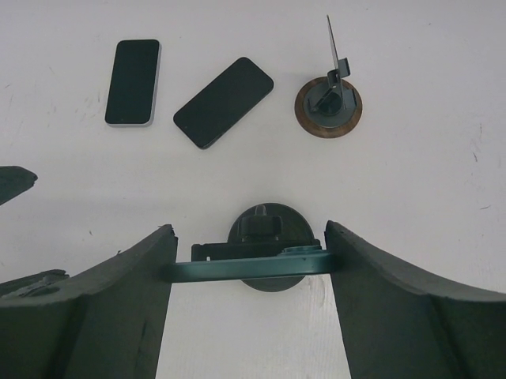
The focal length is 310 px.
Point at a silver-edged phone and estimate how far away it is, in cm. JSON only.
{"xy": [133, 83], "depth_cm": 46.1}
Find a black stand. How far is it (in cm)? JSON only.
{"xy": [261, 225], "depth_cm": 20.6}
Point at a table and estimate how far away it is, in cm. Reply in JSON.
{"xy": [411, 158], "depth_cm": 41.3}
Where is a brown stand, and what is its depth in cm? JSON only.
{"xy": [328, 106], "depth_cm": 42.1}
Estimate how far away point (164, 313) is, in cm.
12.6
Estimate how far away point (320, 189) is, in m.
0.41
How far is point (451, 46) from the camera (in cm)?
44.5
